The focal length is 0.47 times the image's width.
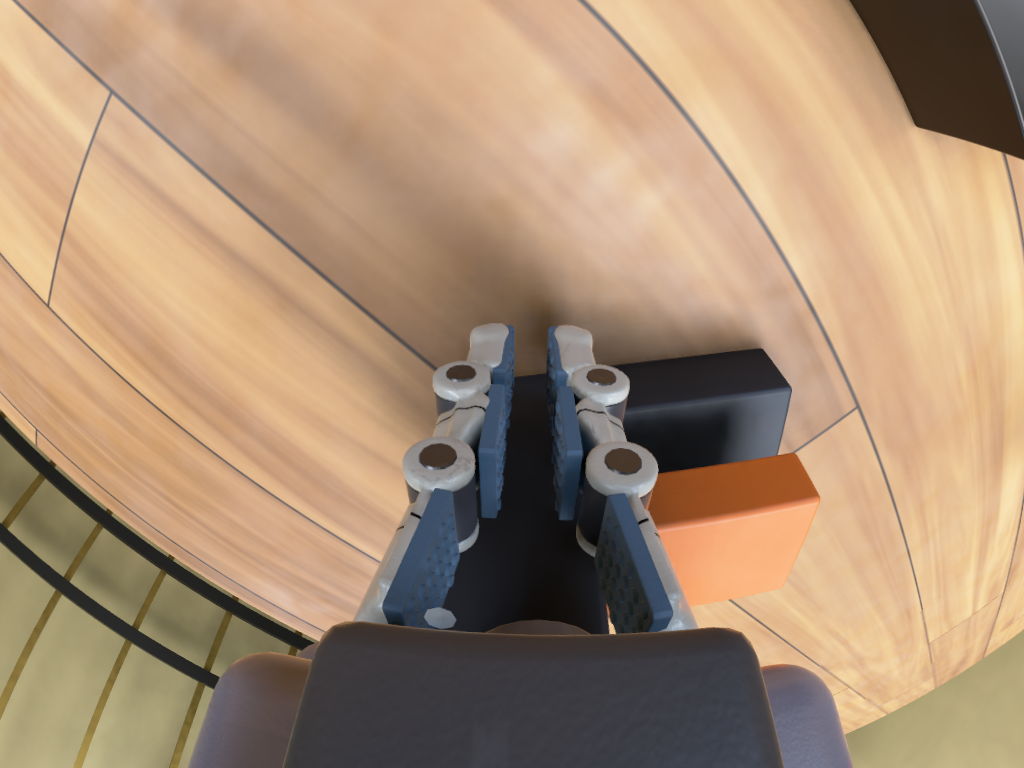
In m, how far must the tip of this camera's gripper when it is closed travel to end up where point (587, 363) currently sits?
0.019

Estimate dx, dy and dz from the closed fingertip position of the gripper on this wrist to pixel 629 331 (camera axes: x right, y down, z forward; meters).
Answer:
(0.038, -0.020, 0.035)

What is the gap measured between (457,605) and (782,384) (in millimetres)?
131

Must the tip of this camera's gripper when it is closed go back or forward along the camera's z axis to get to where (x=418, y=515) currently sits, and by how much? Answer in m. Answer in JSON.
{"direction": "back", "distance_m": 0.056}

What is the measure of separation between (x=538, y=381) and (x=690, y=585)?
9.2 cm

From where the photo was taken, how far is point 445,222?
15.4cm

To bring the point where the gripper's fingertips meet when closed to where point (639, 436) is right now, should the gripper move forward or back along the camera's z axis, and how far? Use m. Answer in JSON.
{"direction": "forward", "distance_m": 0.024}

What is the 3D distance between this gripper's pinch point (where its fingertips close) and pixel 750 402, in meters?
0.080

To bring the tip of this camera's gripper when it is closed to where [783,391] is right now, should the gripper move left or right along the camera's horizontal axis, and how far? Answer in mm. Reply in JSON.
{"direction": "right", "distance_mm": 91}

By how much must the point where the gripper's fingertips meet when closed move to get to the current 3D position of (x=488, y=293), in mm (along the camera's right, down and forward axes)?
(-14, -33, 28)

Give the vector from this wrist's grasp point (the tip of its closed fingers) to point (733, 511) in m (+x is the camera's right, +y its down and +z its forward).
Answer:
(0.056, 0.035, -0.019)

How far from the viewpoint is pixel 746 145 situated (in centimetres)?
13.3

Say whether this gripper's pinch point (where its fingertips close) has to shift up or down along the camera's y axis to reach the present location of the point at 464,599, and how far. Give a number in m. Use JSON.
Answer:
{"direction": "down", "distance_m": 0.052}

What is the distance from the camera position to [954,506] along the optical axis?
0.238 metres

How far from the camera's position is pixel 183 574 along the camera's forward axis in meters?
1.623

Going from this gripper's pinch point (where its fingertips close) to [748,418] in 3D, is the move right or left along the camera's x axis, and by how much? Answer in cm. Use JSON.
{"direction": "right", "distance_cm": 8.0}

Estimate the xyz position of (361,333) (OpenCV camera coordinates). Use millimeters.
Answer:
(-58, -19, 178)

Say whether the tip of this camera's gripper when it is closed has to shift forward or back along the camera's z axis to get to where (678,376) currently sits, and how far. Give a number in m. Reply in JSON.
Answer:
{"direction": "forward", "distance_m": 0.028}

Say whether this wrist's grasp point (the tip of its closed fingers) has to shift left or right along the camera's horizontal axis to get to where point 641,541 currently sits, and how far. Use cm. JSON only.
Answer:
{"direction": "right", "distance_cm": 1.7}

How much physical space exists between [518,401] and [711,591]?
95 mm
